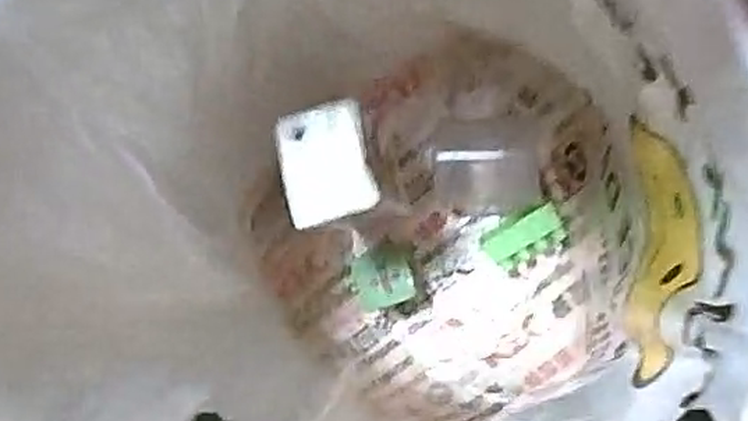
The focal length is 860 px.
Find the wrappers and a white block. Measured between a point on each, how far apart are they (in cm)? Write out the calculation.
Wrappers: at (460, 343), depth ≈ 46.2 cm
White block: at (328, 162), depth ≈ 36.1 cm
Offset in the image plane ≈ 10.7 cm
Depth offset = 46.2 - 36.1 = 10.1 cm
Straight-line distance = √(offset in the image plane² + depth offset²) = √(10.7² + 10.1²) = 14.7 cm
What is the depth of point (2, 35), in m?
0.224
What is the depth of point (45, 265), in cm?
27.4
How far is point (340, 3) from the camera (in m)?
0.361
